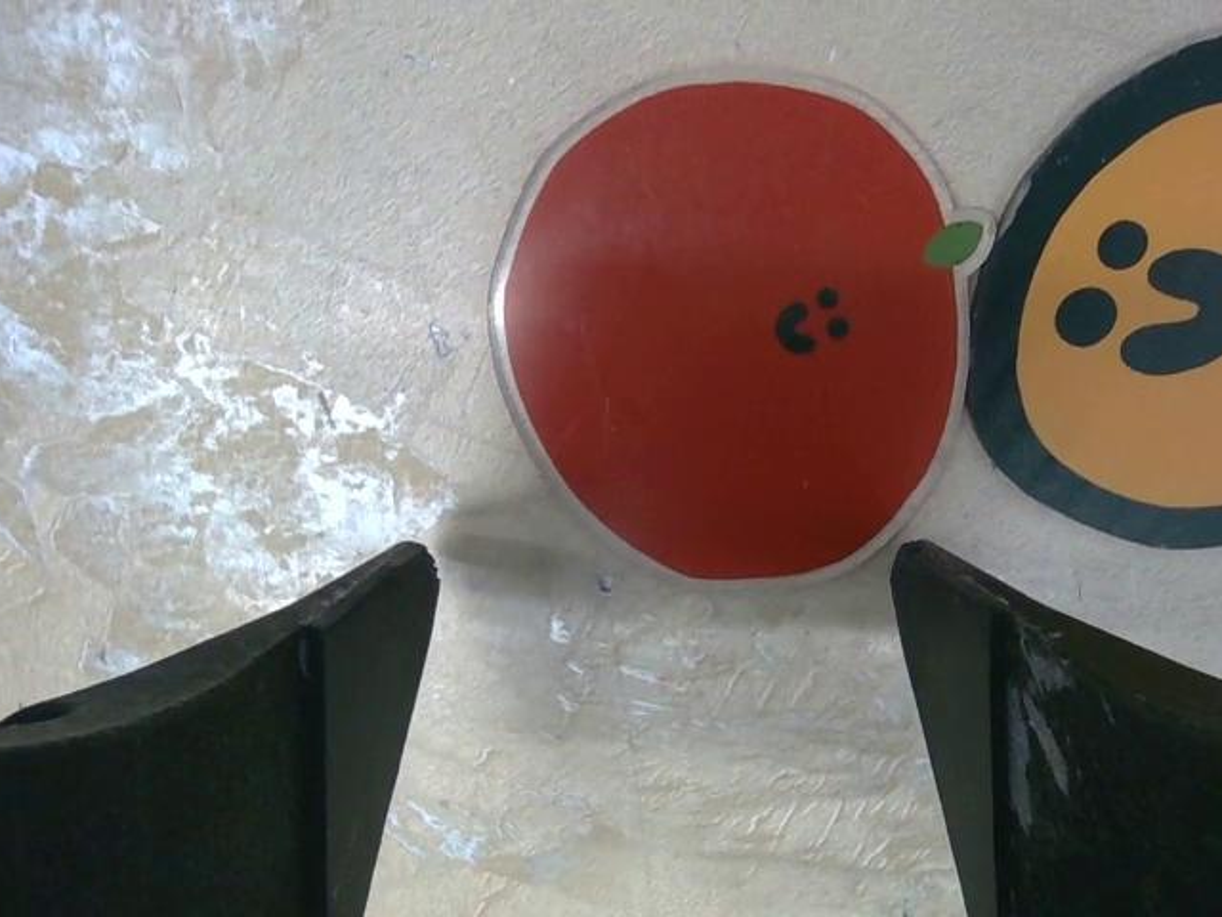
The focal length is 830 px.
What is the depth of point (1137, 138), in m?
0.128
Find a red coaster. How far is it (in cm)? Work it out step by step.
Position in the image: (732, 323)
Opposite edges: (729, 79), (729, 579)
Span in pixels = 579 - 79 = 500 px
Physical span ~ 8.6 cm
Depth = focal length * physical span / span in pixels = 830 * 8.6 / 500 = 14.3 cm
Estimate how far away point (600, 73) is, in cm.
13.1
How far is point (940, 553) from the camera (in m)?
0.137
